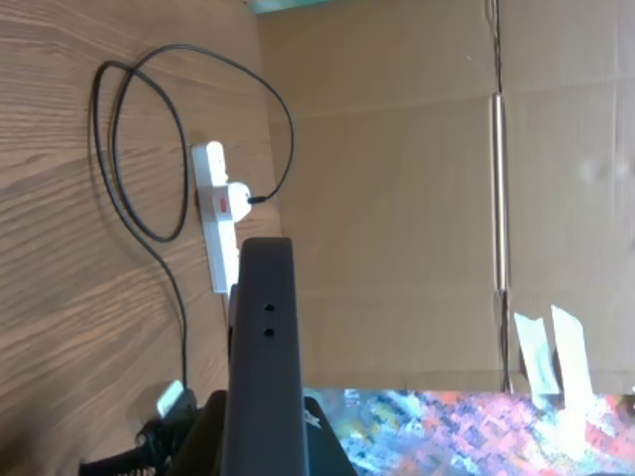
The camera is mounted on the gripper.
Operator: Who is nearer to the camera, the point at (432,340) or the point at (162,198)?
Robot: point at (162,198)
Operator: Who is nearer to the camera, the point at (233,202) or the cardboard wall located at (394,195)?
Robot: point at (233,202)
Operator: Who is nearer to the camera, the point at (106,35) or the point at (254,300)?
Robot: point at (254,300)
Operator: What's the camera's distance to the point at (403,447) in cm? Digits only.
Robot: 111.1
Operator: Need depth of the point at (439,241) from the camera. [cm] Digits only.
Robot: 100.8
